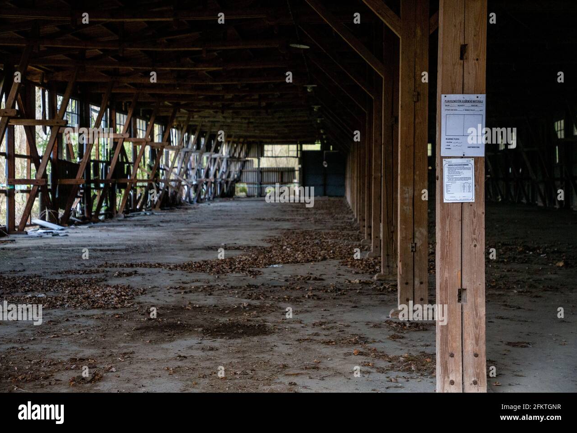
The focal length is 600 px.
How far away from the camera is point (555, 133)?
24.8 metres

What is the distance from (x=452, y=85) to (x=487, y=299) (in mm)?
4330

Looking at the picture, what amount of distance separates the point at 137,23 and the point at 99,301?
32.2 ft

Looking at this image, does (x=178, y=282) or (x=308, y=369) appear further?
(x=178, y=282)

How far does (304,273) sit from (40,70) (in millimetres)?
12434

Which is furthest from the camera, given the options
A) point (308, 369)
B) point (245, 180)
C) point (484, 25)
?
point (245, 180)

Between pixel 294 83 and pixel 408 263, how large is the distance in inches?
527

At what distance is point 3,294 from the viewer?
7.98 m

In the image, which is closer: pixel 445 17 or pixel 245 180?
pixel 445 17

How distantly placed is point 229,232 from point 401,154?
1139 cm

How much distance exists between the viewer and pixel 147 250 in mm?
13045

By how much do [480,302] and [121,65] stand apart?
15.1m

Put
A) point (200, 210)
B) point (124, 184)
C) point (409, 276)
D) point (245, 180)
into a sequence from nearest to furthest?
point (409, 276), point (124, 184), point (200, 210), point (245, 180)

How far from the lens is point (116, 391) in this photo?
14.1ft

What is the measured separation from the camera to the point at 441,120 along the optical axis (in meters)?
4.05

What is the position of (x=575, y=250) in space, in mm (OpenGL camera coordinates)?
(5701, -679, -11911)

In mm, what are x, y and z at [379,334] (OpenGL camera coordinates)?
(905, -1167, -5936)

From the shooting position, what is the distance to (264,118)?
3228 centimetres

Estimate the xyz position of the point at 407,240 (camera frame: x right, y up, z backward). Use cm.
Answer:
(134, -27, -680)

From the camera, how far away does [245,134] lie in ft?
139

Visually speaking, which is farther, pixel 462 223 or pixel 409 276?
pixel 409 276

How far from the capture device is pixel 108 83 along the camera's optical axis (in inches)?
783

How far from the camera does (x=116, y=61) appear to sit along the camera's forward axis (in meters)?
17.2
